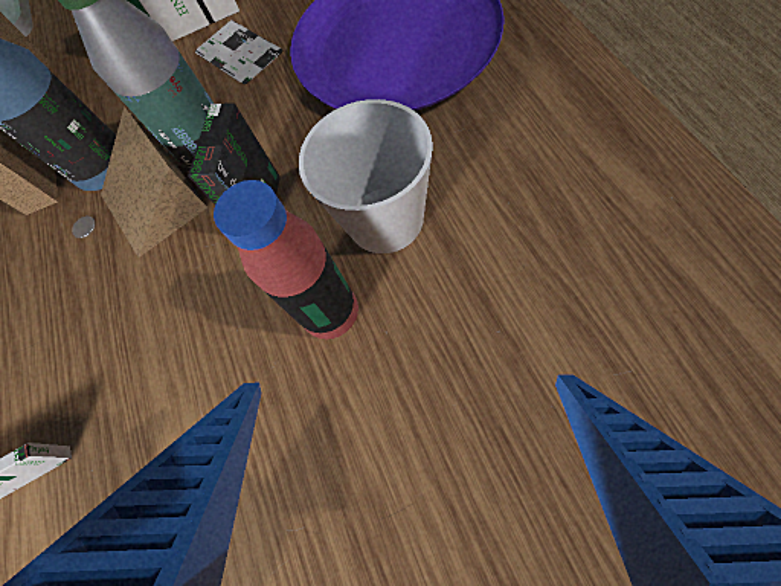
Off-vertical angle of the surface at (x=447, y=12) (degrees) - 90 degrees
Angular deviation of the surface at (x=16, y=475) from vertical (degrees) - 0 degrees
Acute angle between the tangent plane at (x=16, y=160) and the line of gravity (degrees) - 0 degrees
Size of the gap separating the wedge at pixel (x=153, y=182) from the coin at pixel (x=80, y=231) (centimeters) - 1.5 cm
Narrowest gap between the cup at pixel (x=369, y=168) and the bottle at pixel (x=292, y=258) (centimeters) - 2.1 cm
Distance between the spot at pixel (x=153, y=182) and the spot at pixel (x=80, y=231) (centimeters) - 10.3 cm
